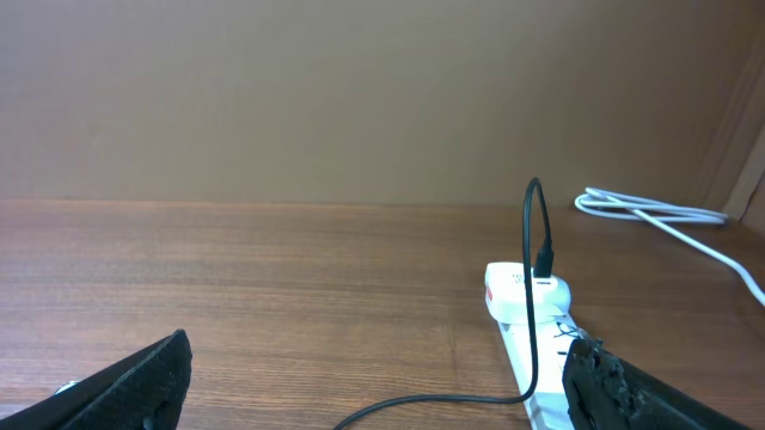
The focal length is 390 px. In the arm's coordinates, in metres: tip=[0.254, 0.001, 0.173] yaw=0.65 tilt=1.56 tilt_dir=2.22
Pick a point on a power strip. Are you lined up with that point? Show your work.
Power strip: pixel (551, 357)
Where the gripper would land if lowered vertically: below the picture
Error right in the picture ≈ 0.141 m
Error up in the picture ≈ 0.163 m
Picture right, in the arm's axes = (cos(yaw), sin(yaw)) = (cos(0.65), sin(0.65)) = (0.796, 0.605)
Picture up, in the arm's axes = (-sin(yaw), cos(yaw)) = (-0.605, 0.796)
Move = error right × picture right + error up × picture up = 0.141 × (0.796, 0.605) + 0.163 × (-0.605, 0.796) = (0.014, 0.215) m
Target = tip + move = (0.254, 0.001) + (0.014, 0.215) = (0.268, 0.216) m
Length of the move = √(0.014² + 0.215²) = 0.215 m
Lined up (within 0.02 m)? 0.215 ≥ 0.02, so no
